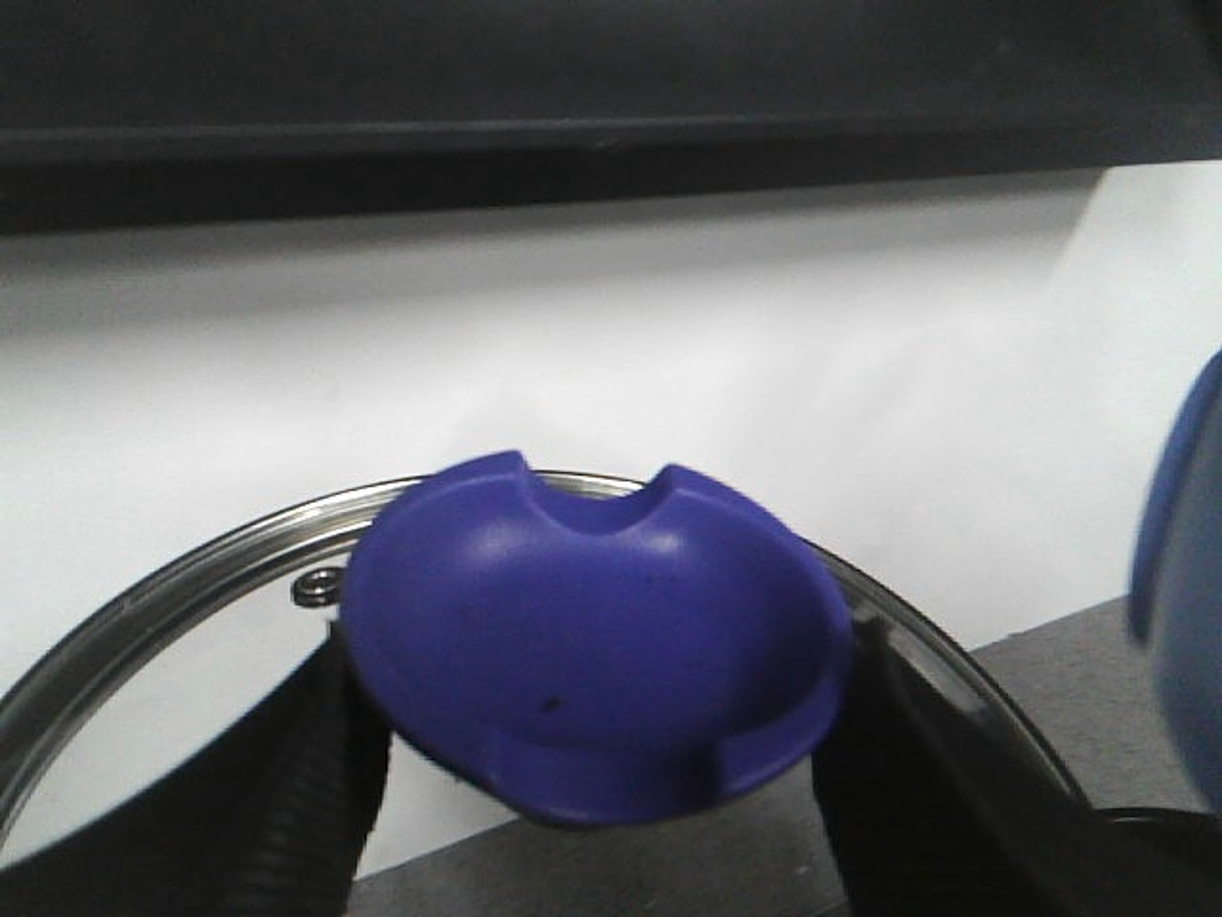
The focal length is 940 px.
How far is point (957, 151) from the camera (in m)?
0.319
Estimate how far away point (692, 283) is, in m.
0.368
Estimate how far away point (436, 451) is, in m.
0.342
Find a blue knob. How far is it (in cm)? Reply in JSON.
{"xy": [631, 658], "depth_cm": 11.8}
